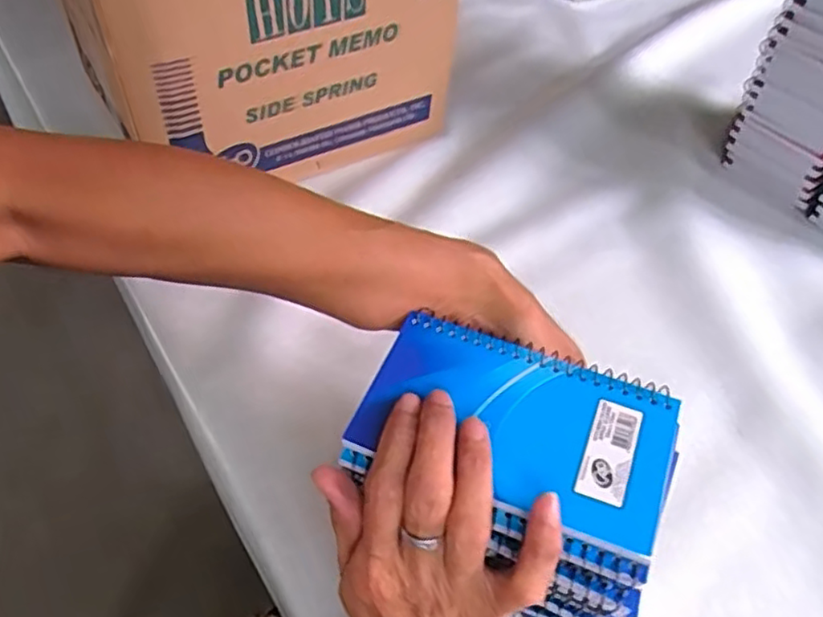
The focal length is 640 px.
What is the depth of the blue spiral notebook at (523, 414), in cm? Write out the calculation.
Opposite edges: (370, 382), (667, 492)
Physical size ≈ 13.9 cm
Size in pixels = √((667 − 370)² + (492 − 382)²) = 317 px
Distance from the camera = focal length × physical size / size in pixels = 640 × 13.9 / 317 = 28.1 cm
